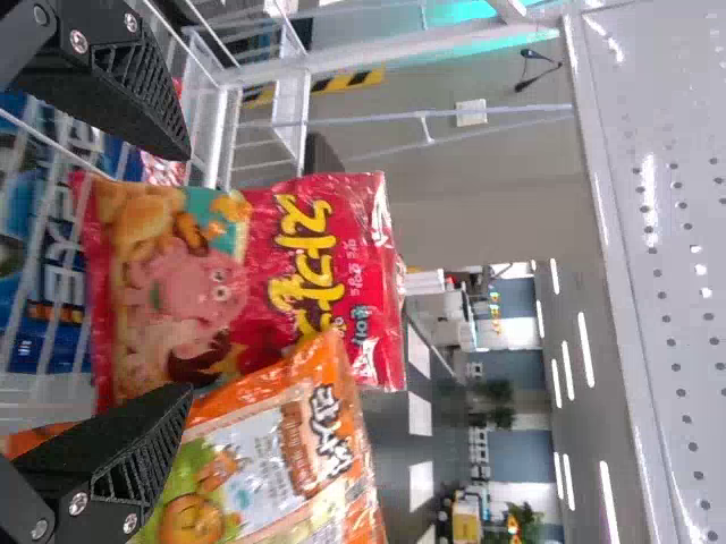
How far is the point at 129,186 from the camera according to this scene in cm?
30.2

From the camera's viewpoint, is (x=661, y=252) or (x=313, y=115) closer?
(x=661, y=252)

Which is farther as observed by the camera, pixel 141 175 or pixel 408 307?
pixel 408 307

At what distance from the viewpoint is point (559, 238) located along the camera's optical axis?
209.5 cm

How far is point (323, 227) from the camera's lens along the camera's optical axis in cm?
32.2

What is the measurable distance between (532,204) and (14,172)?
172.3 centimetres

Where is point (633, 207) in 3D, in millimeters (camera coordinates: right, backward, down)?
(194, -324, -45)

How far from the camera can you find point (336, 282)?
12.61 inches

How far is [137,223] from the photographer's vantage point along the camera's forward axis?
0.976 feet

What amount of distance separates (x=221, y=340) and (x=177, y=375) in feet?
0.116

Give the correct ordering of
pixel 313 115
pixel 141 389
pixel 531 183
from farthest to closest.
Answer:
pixel 313 115 > pixel 531 183 > pixel 141 389

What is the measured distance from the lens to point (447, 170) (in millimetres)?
1724

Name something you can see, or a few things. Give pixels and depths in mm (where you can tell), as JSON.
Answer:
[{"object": "red bag", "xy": [251, 273], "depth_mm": 308}, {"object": "orange bag", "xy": [296, 443]}]

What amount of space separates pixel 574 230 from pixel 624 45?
179.9 centimetres

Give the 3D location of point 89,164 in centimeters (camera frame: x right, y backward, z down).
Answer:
(-22.3, -35.5, -8.4)

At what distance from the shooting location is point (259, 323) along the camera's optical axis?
30.6cm

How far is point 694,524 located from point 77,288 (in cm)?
44.7

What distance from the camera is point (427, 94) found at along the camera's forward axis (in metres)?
1.865
